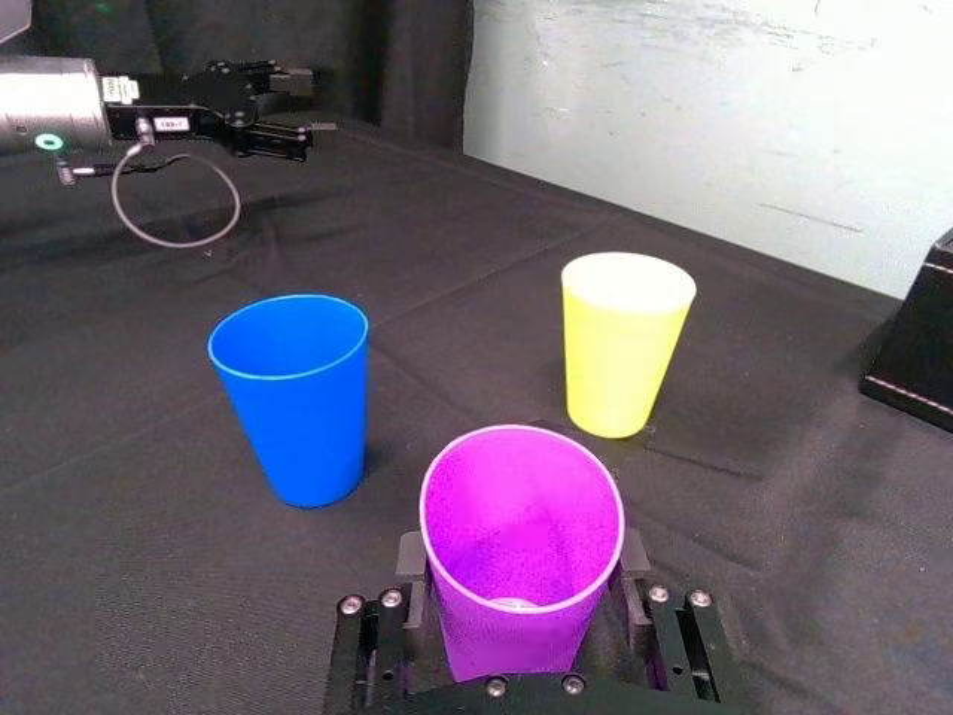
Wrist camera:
**Question:** would the blue cup at column 292, row 395 be more than 100mm across
**Answer:** No.

**Question:** How big is the yellow-green cup at column 623, row 343 along its longest side? Give it in mm.
**Answer:** 97mm.

**Question:** what depth is the purple cup at column 521, row 520 at
Give it in mm.
**Answer:** 192mm.

